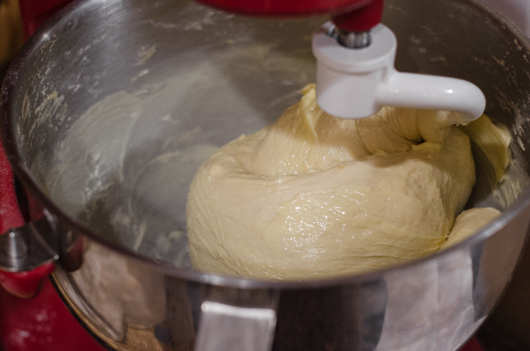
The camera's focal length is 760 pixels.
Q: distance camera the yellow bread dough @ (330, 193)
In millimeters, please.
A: 397
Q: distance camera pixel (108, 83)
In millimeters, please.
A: 449
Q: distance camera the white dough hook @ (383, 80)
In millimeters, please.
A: 318
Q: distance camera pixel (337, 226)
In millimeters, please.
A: 389
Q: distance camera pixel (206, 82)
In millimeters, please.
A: 490
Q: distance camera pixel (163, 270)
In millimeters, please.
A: 288
